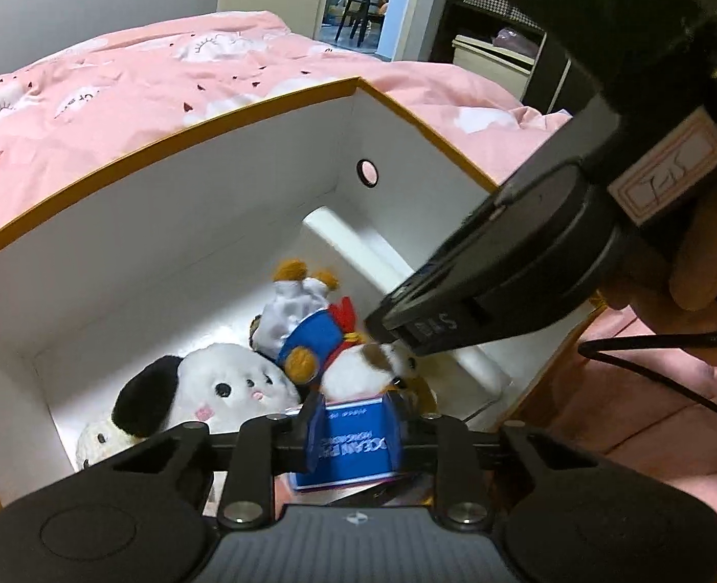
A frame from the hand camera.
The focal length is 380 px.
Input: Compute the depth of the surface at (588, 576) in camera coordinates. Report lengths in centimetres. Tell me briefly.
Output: The range from the camera to the surface at (588, 576) is 4 centimetres.
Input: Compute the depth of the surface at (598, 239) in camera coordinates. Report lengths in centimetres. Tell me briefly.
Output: The range from the camera to the surface at (598, 239) is 7 centimetres.
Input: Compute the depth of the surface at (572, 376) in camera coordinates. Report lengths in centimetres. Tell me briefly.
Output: The range from the camera to the surface at (572, 376) is 19 centimetres.
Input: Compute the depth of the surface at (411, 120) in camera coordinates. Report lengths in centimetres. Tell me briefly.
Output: The range from the camera to the surface at (411, 120) is 22 centimetres.
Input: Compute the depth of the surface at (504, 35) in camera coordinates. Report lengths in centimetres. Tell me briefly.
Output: The range from the camera to the surface at (504, 35) is 155 centimetres.
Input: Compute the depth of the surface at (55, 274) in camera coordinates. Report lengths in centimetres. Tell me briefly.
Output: The range from the camera to the surface at (55, 274) is 18 centimetres.
